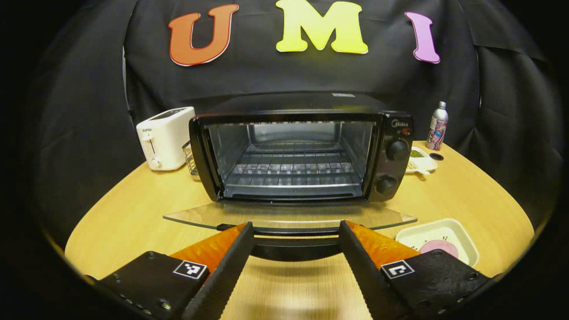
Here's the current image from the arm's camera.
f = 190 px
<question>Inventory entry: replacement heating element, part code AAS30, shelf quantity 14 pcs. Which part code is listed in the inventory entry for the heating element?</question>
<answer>The part code listed for the heating element is AAS30.</answer>
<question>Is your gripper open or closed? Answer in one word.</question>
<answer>Open</answer>
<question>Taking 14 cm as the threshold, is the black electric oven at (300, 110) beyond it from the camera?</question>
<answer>Yes</answer>
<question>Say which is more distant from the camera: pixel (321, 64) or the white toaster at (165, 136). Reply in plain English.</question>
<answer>Between pixel (321, 64) and the white toaster at (165, 136), the object deeper in the scene is pixel (321, 64).</answer>
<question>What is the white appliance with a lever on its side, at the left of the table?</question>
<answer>A toaster</answer>
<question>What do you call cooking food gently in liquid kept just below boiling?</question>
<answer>Simmering</answer>
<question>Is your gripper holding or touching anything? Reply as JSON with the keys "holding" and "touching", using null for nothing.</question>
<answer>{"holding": null, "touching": null}</answer>
